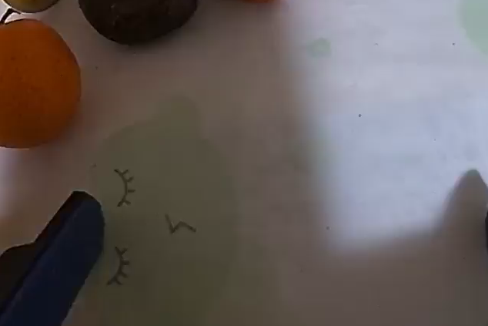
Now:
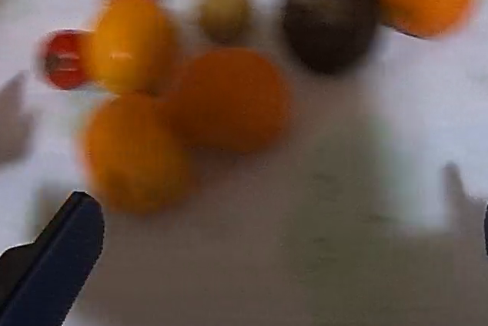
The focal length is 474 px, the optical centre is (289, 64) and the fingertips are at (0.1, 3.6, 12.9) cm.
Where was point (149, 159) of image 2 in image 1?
out of view
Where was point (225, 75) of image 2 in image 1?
[4, 51]
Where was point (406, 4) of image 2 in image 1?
out of view
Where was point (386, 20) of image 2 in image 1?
out of view
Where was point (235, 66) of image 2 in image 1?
[17, 40]
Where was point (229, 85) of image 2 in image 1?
[7, 63]
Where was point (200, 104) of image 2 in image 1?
out of view
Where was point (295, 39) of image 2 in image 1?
[88, 5]
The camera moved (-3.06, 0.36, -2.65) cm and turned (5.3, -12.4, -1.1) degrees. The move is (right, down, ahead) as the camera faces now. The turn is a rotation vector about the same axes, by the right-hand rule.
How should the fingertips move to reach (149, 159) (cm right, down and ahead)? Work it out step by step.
Same point in image 1: out of view, so can't triangulate
Depth ≈ 13.9 cm
Right of the camera ≈ -4.3 cm
Down from the camera ≈ 2.9 cm
From the fingertips = (right, down, depth) − fingertips = (-4.3, 2.9, 13.9) − (0.1, 3.6, 12.9) = (-4.4, -0.7, 1.0) cm
Between the fingers? maybe
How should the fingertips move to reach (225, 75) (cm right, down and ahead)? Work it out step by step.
Same point in image 1: (4, 51)
Lens distortion: too large to triangulate
Depth ≈ 14.4 cm
Right of the camera = (x − centre x) × depth / focal length = (225 − 289) × 14.4 / 474 = -1.9 cm
Down from the camera = (y − centre y) × depth / focal length = (75 − 64) × 14.4 / 474 = 0.3 cm
From the fingertips = (right, down, depth) − fingertips = (-1.9, 0.3, 14.4) − (0.1, 3.6, 12.9) = (-2.0, -3.3, 1.5) cm
Between the fingers? no
